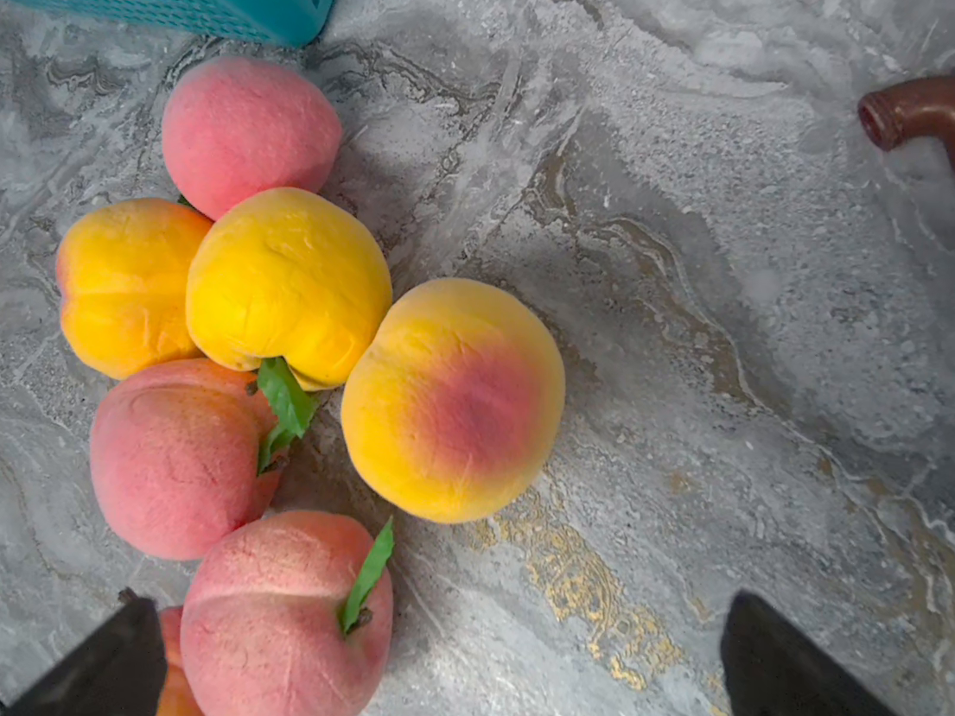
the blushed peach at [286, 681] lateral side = left
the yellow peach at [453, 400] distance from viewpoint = 0.18 m
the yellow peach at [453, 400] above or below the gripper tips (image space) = above
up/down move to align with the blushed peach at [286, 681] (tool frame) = 0.09 m down
